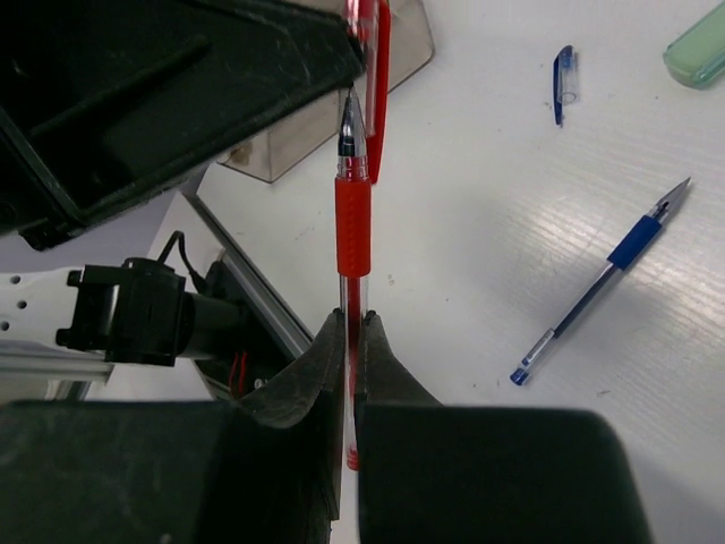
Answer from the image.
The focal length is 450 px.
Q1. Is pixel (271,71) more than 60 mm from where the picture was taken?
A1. yes

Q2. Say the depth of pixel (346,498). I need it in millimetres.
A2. 60 mm

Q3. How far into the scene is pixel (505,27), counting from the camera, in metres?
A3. 0.317 m

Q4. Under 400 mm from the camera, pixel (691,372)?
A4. yes

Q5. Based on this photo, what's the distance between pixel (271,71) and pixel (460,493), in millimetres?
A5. 104 mm

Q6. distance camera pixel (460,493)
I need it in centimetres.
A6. 3.0 cm

